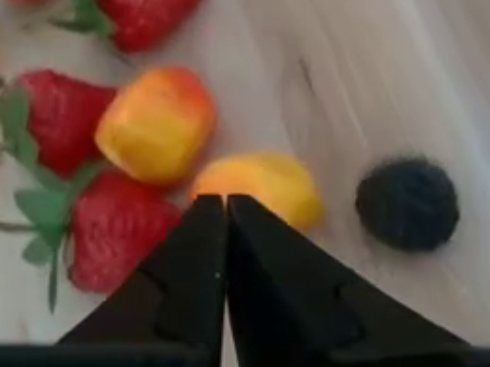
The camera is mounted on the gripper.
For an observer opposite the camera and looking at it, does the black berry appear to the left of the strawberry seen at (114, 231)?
yes
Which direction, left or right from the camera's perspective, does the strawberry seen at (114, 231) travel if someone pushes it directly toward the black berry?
right
